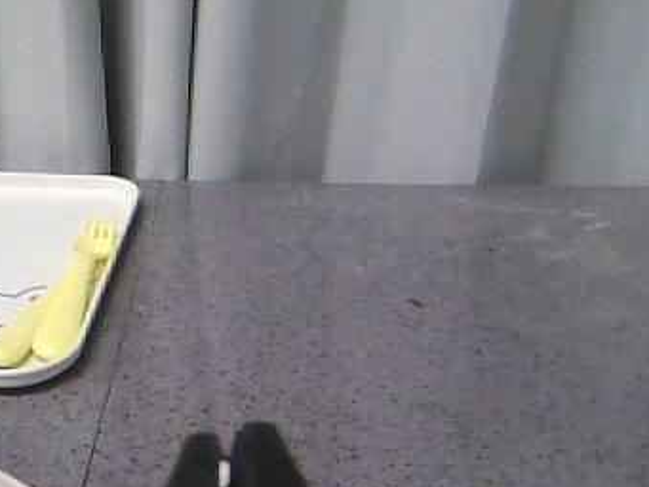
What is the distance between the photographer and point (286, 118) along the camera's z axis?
0.74 m

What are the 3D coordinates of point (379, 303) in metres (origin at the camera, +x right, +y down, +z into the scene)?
(0.033, 0.036, 0.566)

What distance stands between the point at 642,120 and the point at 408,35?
0.20 m

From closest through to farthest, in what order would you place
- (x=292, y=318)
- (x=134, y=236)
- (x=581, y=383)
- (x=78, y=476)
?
(x=78, y=476) < (x=581, y=383) < (x=292, y=318) < (x=134, y=236)

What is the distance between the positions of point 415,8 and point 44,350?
38.3cm

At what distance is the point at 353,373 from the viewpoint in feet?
1.63

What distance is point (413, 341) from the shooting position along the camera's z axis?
53.0 cm

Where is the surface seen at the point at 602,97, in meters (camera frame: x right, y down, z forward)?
(0.211, -0.112, 0.751)

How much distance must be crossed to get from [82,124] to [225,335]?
268 millimetres

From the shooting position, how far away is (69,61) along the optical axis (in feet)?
2.24

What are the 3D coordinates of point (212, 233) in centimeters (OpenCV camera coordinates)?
(-7.7, -0.7, 64.3)

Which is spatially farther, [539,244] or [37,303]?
[539,244]

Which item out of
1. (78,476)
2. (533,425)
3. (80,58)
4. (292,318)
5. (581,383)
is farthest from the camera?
(80,58)

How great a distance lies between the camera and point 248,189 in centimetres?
71.5

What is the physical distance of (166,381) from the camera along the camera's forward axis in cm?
47.7

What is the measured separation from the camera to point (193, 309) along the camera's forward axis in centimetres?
54.7

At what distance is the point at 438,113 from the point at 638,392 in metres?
0.30

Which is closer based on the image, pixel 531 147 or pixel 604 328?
pixel 604 328

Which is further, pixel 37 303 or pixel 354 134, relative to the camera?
pixel 354 134

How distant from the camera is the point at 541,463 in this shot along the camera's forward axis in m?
0.44

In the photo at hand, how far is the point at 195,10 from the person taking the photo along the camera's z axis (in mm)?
683

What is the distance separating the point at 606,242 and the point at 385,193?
16.0 cm

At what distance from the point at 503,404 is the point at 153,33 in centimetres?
37.3
